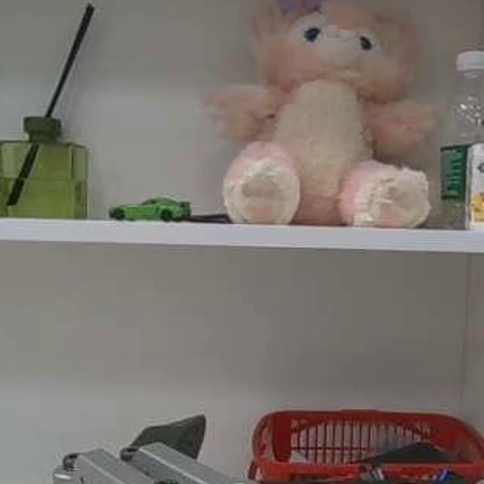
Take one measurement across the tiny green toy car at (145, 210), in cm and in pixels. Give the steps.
Real size ≈ 7.9 cm
Endpoints: (109, 210), (190, 210)
Apparent size = 190 − 109 = 81 px
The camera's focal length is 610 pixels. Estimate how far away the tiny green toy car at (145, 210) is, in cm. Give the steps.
Depth = focal length × real size / apparent size = 610 × 7.9 / 81 = 59.5 cm
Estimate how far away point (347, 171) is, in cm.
61.6
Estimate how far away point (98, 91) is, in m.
0.730
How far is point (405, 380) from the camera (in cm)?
77.7
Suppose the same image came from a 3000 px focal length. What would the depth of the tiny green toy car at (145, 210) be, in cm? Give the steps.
Depth = focal length × real size / apparent size = 3000 × 7.9 / 81 = 292.6 cm
